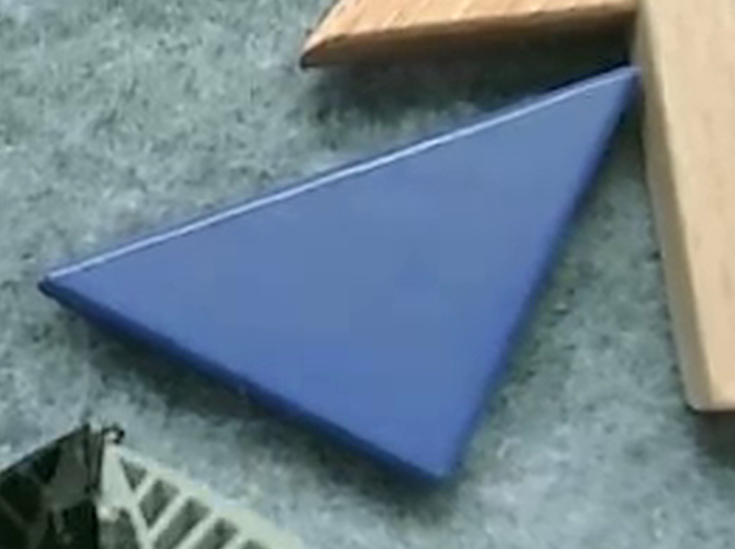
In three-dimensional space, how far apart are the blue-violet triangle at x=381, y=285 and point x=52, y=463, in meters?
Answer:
approximately 0.038 meters
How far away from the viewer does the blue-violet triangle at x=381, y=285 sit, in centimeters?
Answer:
approximately 13.2 centimeters
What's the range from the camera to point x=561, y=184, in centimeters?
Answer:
approximately 13.4 centimeters
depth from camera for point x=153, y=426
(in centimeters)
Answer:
approximately 13.6 centimeters
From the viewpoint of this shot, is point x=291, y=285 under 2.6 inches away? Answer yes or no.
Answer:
no
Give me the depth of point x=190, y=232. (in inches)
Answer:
approximately 5.2 inches
